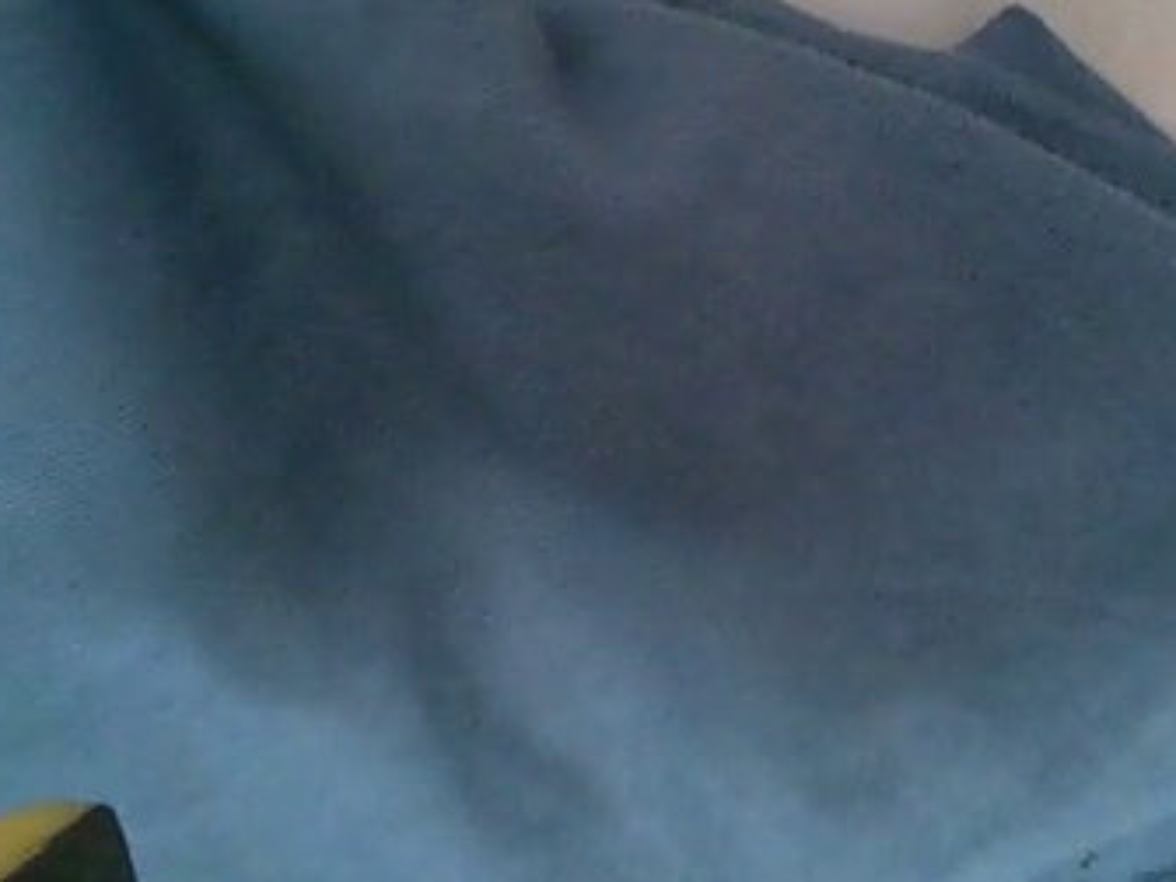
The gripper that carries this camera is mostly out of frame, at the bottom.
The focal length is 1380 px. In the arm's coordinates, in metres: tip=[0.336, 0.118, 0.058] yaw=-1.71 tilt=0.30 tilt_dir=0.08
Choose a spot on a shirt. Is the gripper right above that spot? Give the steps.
Shirt: at (614, 446)
Where the gripper would land: (708, 695)
Gap right in the image ≈ -0.008 m
Gap up in the image ≈ 0.022 m
Image right, in the arm's axes = (cos(yaw), sin(yaw)) = (cos(-1.71), sin(-1.71)) = (-0.139, -0.990)
Image up, in the arm's axes = (-sin(yaw), cos(yaw)) = (0.990, -0.139)
Move = gap right * image right + gap up * image up = -0.008 * (-0.139, -0.990) + 0.022 * (0.990, -0.139) = (0.023, 0.005) m
Goal = tip + move = (0.336, 0.118) + (0.023, 0.005) = (0.359, 0.123) m
Length of the move = sqrt(0.023^2 + 0.005^2) = 0.024 m
Lined up (within 0.02 m)? 0.024 >= 0.02, so no
